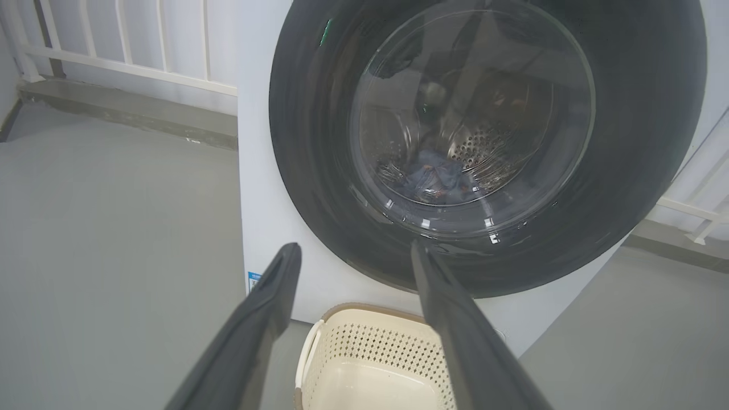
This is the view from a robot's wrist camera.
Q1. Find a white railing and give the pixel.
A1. (163, 74)

